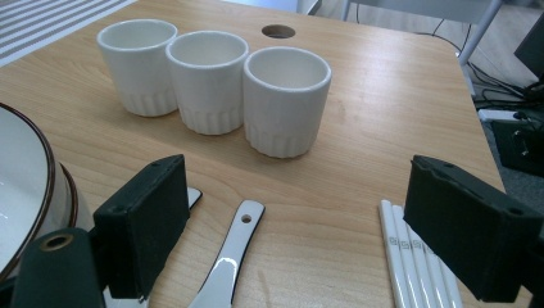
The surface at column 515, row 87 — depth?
The depth is 1.483 metres.
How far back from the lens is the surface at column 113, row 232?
That's 0.064 metres.
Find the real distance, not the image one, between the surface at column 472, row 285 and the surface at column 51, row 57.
Close to 0.423 metres.
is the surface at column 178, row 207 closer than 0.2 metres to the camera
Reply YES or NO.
YES
